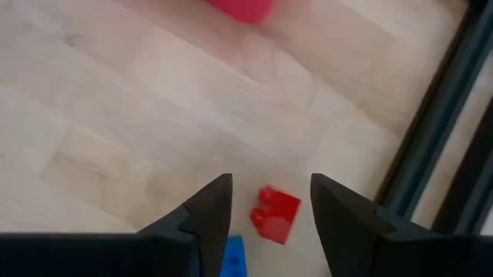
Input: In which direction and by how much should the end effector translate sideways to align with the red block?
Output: Right: 9 millimetres.
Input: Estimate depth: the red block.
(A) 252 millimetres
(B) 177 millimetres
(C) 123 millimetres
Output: (B)
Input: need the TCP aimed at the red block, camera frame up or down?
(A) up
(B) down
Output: (B)
